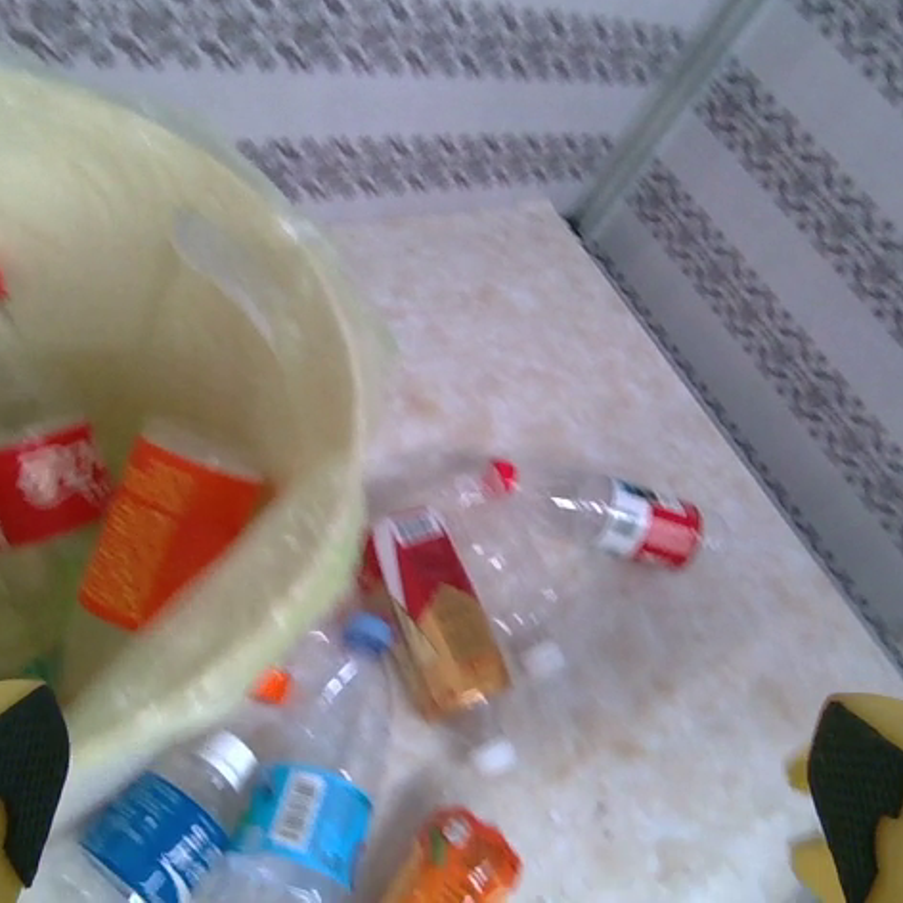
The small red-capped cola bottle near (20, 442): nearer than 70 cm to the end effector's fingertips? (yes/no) yes
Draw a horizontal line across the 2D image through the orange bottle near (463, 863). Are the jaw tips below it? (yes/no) No.
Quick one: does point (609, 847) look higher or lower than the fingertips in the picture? Point (609, 847) is lower in the picture.
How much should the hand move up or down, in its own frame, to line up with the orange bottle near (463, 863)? Move 32.6 cm down.
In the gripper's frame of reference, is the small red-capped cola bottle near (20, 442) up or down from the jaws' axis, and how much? You'd move 7.0 cm down.
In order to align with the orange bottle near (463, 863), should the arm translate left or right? Looks like right.
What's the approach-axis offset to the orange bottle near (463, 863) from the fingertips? Close to 21.0 cm.
